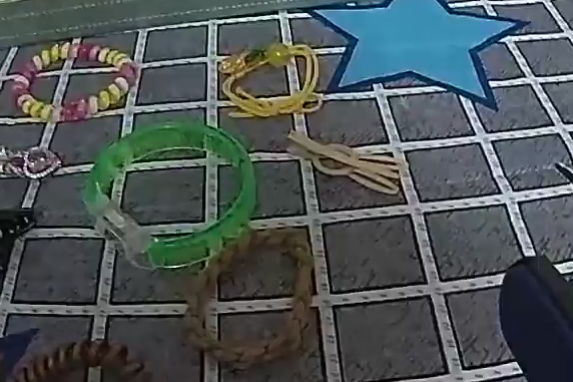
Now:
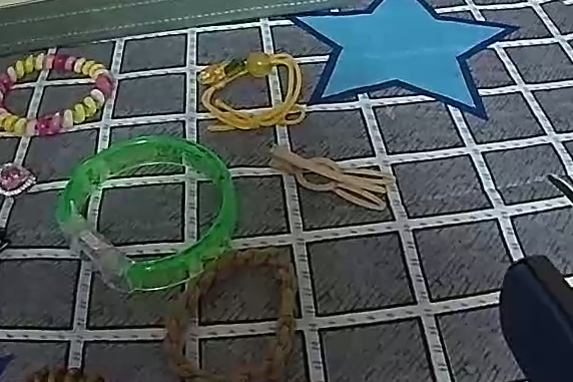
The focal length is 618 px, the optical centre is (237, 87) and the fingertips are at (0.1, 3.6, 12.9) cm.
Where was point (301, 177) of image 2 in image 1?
[318, 162]
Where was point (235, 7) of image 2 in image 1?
[255, 0]
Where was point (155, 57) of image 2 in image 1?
[177, 47]
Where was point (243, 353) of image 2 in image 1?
[261, 327]
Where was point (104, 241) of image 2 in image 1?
[128, 219]
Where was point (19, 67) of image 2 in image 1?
[44, 56]
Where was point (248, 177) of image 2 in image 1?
[267, 162]
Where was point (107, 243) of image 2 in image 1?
[131, 221]
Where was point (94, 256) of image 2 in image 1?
[119, 234]
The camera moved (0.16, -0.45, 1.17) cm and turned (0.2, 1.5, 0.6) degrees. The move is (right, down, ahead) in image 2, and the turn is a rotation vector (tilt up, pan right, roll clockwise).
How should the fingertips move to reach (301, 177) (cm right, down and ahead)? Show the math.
Same point in image 1: (318, 162)
Lens distortion: small
Corrected for the turn = (318, 162) rotated by (-0.2, -1.5, -0.6) degrees = (302, 163)
Parallax in y = 163 − 177 = -14 px
Pixels from centre = 163 − 87 = 76 px
Depth = (focal length × move down − pixels from centre × move ahead) ÷ parallax = (618 × (-0.45) − 76 × 1.17) ÷ (-14) = (-278.1 − 88.92) ÷ (-14) = -367.02 ÷ (-14) = 26.2 cm
Right of the camera = (x − centre x) × depth ÷ focal length = (301 − 237) × 26.2 ÷ 618 = 2.7 cm
Down from the camera = (y − centre y) × depth ÷ focal length = (177 − 87) × 26.2 ÷ 618 = 3.8 cm
Offset = (right, down, depth) − fingertips = (2.7, 3.8, 26.2) − (0.1, 3.6, 12.9) = (2.6, 0.2, 13.3) cm
Is that point where the fingertips would close? no
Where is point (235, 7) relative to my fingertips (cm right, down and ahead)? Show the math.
Same point in image 1: (255, 0)
Lens distortion: small
Corrected for the turn = (255, 0) rotated by (-0.2, -1.5, -0.6) degrees = (238, 2)
Parallax in y = 2 − 7 = -5 px, too small to triangulate
Depth ≈ 36.0 cm
Right of the camera = (x − centre x) × depth ÷ focal length = (235 − 237) × 36.0 ÷ 618 = -0.1 cm
Down from the camera = (y − centre y) × depth ÷ focal length = (7 − 87) × 36.0 ÷ 618 = -4.7 cm
Offset = (right, down, depth) − fingertips = (-0.1, -4.7, 36.0) − (0.1, 3.6, 12.9) = (-0.2, -8.3, 23.1) cm
Is that point where the fingertips would close? no
